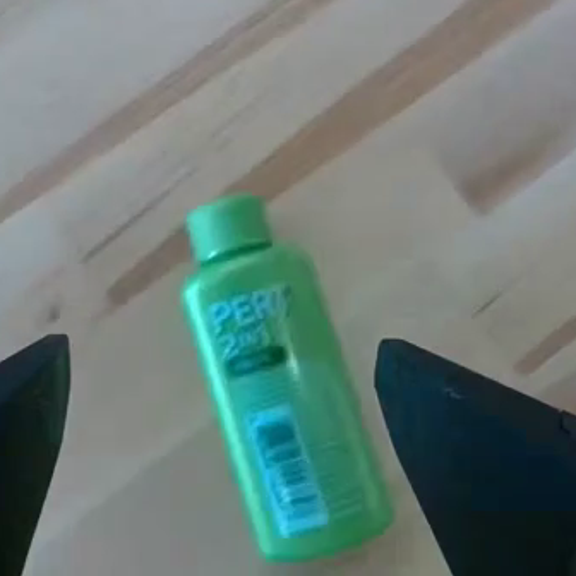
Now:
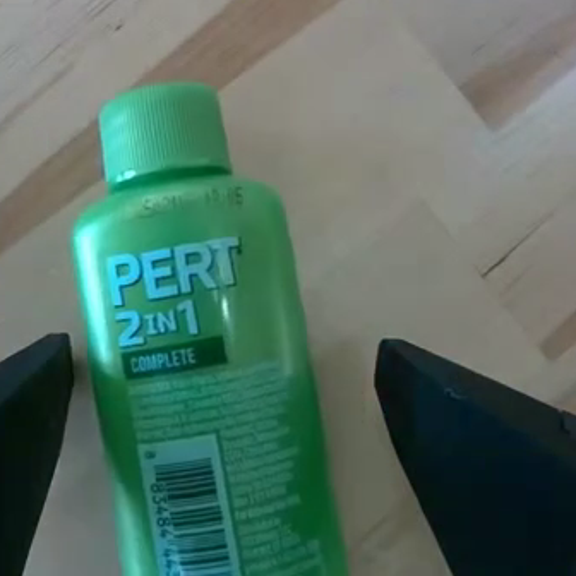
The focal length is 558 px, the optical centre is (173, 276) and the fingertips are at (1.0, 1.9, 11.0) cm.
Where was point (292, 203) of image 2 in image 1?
[327, 262]
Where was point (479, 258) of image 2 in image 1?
[470, 302]
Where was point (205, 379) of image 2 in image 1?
[277, 370]
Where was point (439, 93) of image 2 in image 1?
[439, 192]
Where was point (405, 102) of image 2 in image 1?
[414, 197]
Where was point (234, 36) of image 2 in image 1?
[294, 154]
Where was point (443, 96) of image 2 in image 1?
[442, 194]
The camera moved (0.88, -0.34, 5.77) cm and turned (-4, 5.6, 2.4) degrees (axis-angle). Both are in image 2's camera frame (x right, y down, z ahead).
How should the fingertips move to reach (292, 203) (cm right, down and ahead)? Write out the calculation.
In image 1: (327, 262)
Lens distortion: small, but the parallax is too slight for a reliable depth
Depth ≈ 10.9 cm
Right of the camera = (x − centre x) × depth ÷ focal length = (292 − 173) × 10.9 ÷ 558 = 2.3 cm
Down from the camera = (y − centre y) × depth ÷ focal length = (203 − 276) × 10.9 ÷ 558 = -1.4 cm
From the fingertips = (right, down, depth) − fingertips = (2.3, -1.4, 10.9) − (1.0, 1.9, 11.0) = (1.3, -3.3, -0.1) cm
Between the fingers? no
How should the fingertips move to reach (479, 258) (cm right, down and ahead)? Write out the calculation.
In image 1: (470, 302)
Lens distortion: small
With the camera's turn undone = (470, 302) rotated by (4, -5.6, -2.4) degrees = (403, 252)
Disparity in x = 403 − 479 = -76 px
Pixels from centre = 403 − 173 = 230 px
Depth = (focal length × move right − pixels from centre × move ahead) ÷ disparity = (558 × 0.88 − 230 × 5.77) ÷ (-76) = (491.04 − 1327.1) ÷ (-76) = -836.06 ÷ (-76) = 11.0 cm
Right of the camera = (x − centre x) × depth ÷ focal length = (479 − 173) × 11.0 ÷ 558 = 6.0 cm
Down from the camera = (y − centre y) × depth ÷ focal length = (258 − 276) × 11.0 ÷ 558 = -0.4 cm
From the fingertips = (right, down, depth) − fingertips = (6.0, -0.4, 11.0) − (1.0, 1.9, 11.0) = (5.0, -2.3, 0.0) cm
Between the fingers? no
